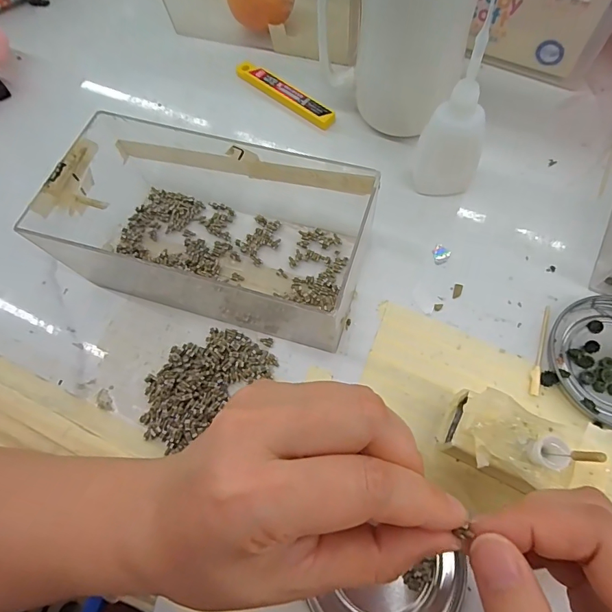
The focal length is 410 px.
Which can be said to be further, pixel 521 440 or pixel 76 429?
pixel 76 429

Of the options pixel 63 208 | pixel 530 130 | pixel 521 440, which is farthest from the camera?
pixel 530 130

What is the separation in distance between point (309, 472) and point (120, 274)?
200 mm

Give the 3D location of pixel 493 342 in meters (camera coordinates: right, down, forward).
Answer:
(0.117, 0.022, 0.248)

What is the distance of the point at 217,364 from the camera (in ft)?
0.836

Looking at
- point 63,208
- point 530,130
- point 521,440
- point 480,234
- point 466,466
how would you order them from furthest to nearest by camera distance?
point 530,130 → point 480,234 → point 63,208 → point 466,466 → point 521,440

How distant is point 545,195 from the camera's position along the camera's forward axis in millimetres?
285

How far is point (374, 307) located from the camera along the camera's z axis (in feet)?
0.867

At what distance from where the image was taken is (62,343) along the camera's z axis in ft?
0.904

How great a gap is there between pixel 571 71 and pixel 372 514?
1.219ft

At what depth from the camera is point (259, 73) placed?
0.346 metres

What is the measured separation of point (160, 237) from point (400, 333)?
180 mm

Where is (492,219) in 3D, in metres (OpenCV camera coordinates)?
(0.133, -0.061, 0.281)

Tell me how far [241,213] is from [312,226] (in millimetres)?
54

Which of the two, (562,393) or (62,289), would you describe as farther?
(62,289)

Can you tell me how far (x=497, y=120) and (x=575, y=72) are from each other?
0.260 feet

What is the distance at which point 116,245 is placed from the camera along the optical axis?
296 mm

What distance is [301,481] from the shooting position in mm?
122

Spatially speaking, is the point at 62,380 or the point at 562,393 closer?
the point at 562,393

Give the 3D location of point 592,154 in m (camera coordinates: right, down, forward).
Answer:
(0.220, -0.117, 0.296)

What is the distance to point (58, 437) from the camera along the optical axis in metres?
0.245

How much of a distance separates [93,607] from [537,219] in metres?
0.523

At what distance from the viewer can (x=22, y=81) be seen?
1.256 ft
